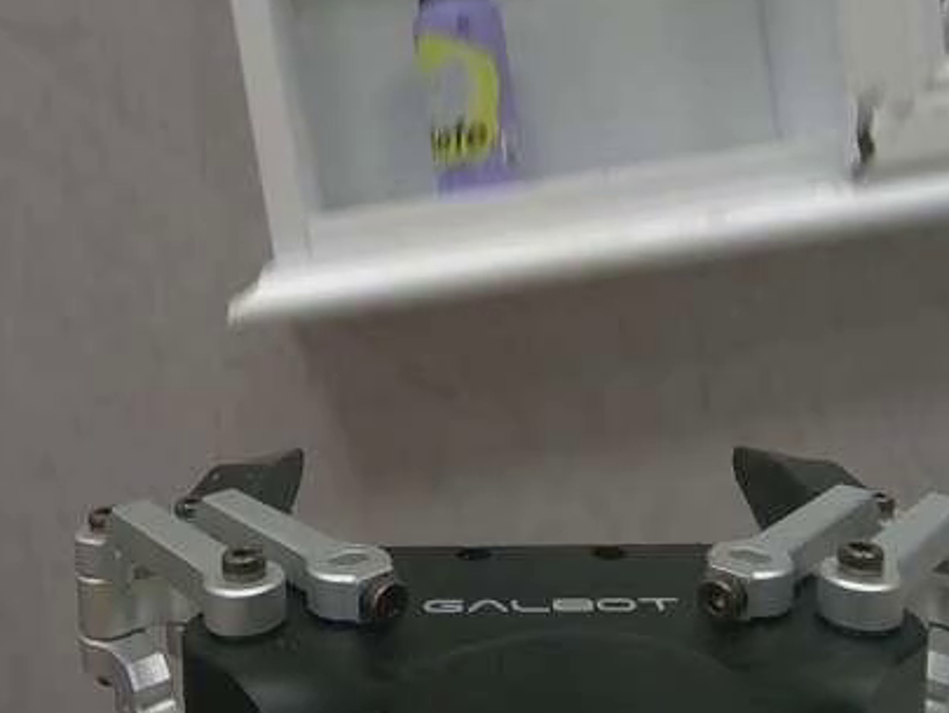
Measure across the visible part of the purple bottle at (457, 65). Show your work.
Physical size ≈ 4.1 cm
Edges: (423, 70), (507, 58)
Apparent size = √((507 − 423)² + (70 − 58)²) = 85 px
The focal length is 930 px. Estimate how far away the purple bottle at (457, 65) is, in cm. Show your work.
Depth = focal length × physical size / apparent size = 930 × 4.1 / 85 = 44.9 cm
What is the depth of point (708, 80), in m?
0.534
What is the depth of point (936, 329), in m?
0.550
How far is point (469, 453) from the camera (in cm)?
54.6
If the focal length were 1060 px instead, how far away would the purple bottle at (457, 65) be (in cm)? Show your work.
Depth = focal length × physical size / apparent size = 1060 × 4.1 / 85 = 51.1 cm
